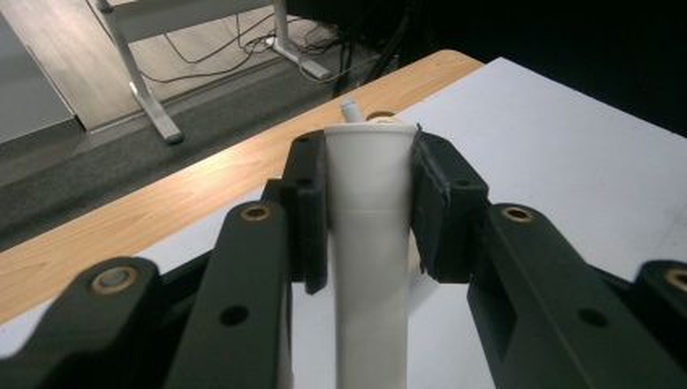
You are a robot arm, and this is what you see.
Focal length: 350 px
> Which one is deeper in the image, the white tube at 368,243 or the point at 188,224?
point at 188,224
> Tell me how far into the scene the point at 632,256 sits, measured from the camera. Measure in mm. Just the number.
318
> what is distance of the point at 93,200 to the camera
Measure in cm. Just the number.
118
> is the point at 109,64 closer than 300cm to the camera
yes
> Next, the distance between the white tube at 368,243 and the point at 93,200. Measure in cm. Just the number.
137
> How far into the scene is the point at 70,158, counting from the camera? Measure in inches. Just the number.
51
